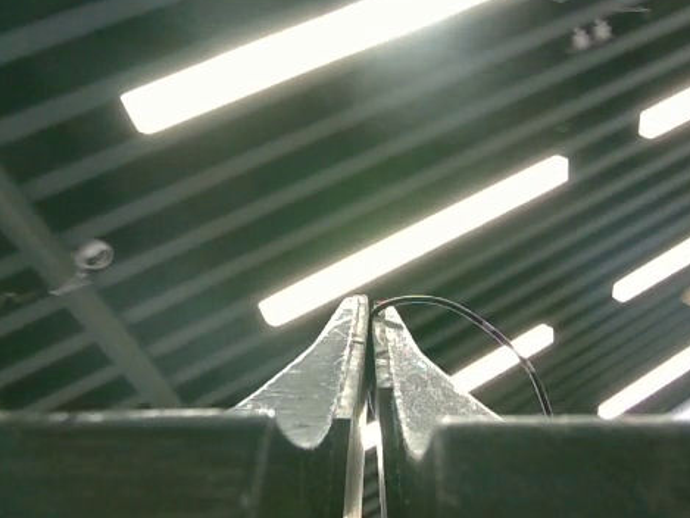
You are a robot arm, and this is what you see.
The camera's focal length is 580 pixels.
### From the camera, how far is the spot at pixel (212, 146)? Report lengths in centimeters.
The distance from the camera to the spot at pixel (212, 146) is 159.7 cm.

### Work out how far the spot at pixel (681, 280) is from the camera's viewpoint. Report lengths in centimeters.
The spot at pixel (681, 280) is at a depth of 308.9 cm.

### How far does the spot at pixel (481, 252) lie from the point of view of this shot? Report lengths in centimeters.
The depth of the spot at pixel (481, 252) is 225.0 cm.

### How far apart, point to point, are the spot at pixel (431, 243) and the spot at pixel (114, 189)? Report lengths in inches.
A straight line from the spot at pixel (431, 243) to the spot at pixel (114, 189) would be 42.1 in long.

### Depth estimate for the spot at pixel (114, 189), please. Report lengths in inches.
Along the camera's viewing axis, the spot at pixel (114, 189) is 61.4 in out.

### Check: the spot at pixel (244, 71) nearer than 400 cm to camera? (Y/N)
Y.

